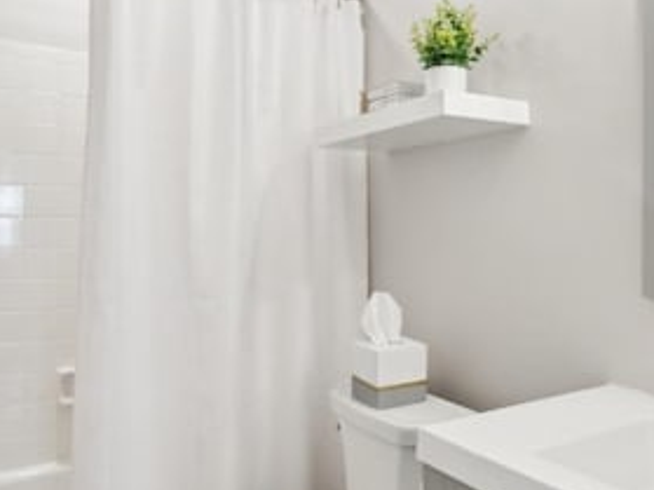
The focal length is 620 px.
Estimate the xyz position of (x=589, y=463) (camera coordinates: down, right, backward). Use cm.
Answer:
(35, 43, -97)

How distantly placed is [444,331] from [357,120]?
24.9 inches

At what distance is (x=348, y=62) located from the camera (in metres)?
2.05

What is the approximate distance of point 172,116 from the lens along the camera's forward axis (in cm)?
177

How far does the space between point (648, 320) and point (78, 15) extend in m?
2.34

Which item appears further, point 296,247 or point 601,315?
point 296,247

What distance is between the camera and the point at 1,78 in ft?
7.82

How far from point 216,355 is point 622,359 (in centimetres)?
109

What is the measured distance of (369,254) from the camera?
6.78 feet

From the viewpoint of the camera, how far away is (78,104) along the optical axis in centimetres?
252

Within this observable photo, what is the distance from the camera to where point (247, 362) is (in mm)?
1884

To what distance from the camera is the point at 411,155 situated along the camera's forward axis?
1.85m

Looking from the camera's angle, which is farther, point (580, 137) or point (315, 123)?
point (315, 123)

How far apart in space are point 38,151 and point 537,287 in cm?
196

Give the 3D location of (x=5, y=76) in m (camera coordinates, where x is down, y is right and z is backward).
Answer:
(-0.63, -1.18, -2.39)

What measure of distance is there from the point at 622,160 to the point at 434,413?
72cm

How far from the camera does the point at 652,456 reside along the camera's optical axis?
102 cm

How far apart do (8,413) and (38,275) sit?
0.52 metres

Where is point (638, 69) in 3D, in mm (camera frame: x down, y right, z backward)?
(-354, 631, -1185)

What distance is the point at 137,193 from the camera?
170cm

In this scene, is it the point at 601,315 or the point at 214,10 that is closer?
the point at 601,315
